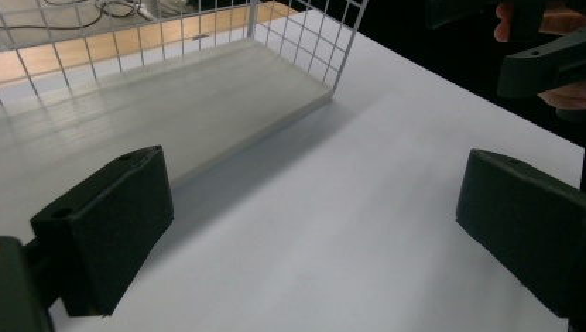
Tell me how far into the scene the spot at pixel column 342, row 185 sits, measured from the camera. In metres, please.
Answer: 0.297 metres.
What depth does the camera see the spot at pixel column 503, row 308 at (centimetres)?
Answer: 24.2 centimetres.
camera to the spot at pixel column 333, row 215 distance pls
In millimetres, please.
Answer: 270 millimetres.
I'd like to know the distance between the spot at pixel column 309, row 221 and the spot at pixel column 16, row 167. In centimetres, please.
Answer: 22.2 centimetres.
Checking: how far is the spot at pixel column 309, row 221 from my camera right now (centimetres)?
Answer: 26.1 centimetres.
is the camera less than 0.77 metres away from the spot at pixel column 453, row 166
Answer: Yes.
